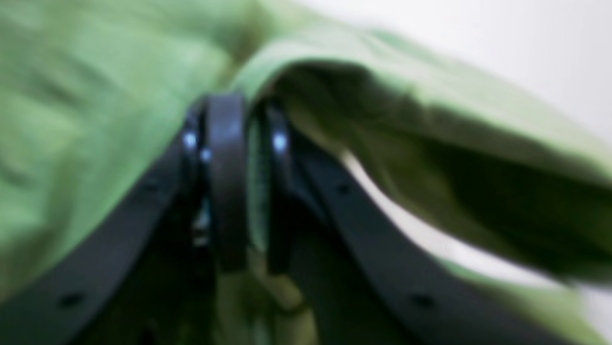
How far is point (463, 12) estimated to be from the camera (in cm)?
24.8

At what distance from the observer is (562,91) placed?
277mm

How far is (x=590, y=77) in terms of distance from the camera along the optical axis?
0.941 feet

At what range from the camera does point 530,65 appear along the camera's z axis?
0.267 meters

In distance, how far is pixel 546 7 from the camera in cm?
27.3

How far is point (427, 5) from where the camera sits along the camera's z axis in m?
0.238

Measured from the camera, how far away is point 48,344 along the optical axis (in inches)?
1.85

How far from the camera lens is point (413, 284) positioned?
2.51 inches

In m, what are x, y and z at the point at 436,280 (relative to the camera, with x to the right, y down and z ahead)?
(0.018, 0.016, 0.065)

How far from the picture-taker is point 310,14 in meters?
0.204
